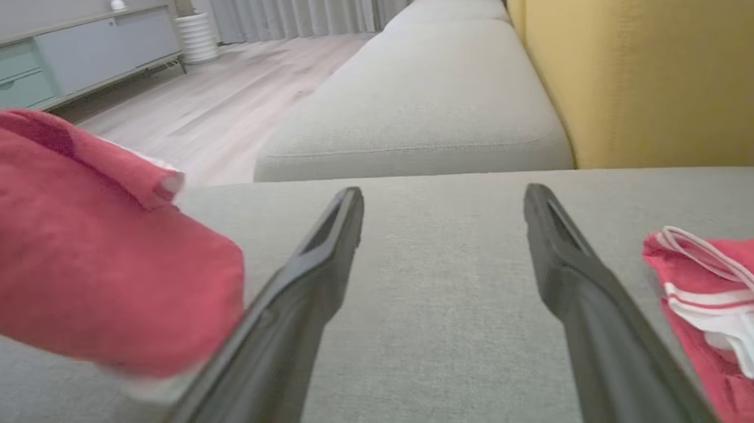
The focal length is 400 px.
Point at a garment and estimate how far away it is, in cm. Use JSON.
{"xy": [67, 258], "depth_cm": 16.5}
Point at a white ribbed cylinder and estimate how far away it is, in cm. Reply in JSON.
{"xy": [193, 26], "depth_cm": 310.2}
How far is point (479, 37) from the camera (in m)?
1.25
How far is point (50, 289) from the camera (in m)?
0.16
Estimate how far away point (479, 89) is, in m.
0.80
